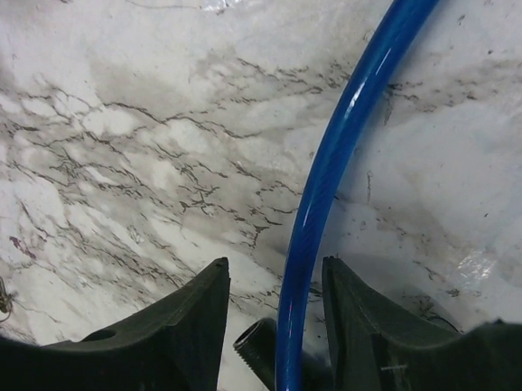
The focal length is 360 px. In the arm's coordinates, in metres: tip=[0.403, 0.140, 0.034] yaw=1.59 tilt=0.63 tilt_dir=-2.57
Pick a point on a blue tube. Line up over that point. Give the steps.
Blue tube: at (406, 15)
Going straight down, the gripper lands at: (277, 265)
Error right in the image ≈ 0.044 m
Error up in the image ≈ 0.091 m
Image right, in the arm's axes = (cos(yaw), sin(yaw)) = (cos(1.59), sin(1.59)) = (-0.019, 1.000)
Image up, in the arm's axes = (-sin(yaw), cos(yaw)) = (-1.000, -0.019)
Move = error right × image right + error up × image up = 0.044 × (-0.019, 1.000) + 0.091 × (-1.000, -0.019) = (-0.092, 0.042) m
New position = tip + move = (0.403, 0.140) + (-0.092, 0.042) = (0.311, 0.182) m
Length of the move = √((-0.092)² + 0.042²) = 0.101 m
Already lined up (within 0.02 m)? 0.101 ≥ 0.02, so no
